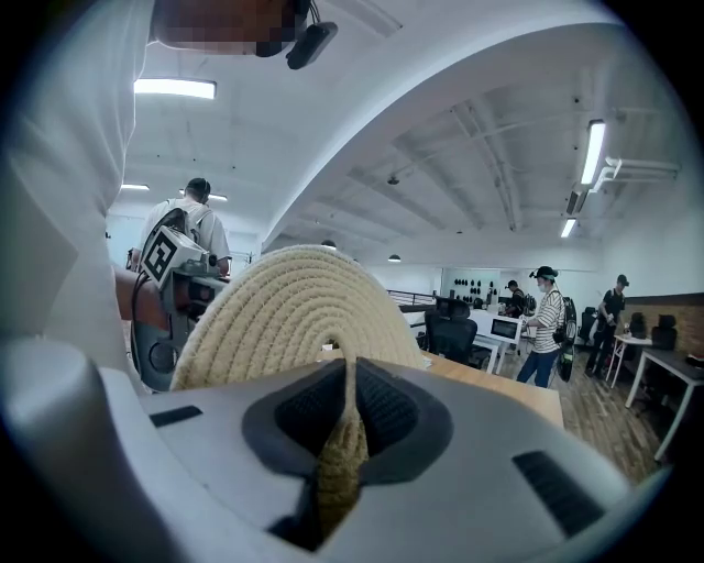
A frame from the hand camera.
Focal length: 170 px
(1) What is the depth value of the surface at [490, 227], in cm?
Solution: 490.4 centimetres
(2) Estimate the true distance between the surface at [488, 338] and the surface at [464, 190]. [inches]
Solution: 148.8 inches
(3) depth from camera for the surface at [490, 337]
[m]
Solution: 1.405 metres
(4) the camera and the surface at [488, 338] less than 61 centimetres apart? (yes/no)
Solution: No
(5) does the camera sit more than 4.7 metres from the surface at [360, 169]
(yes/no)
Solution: No
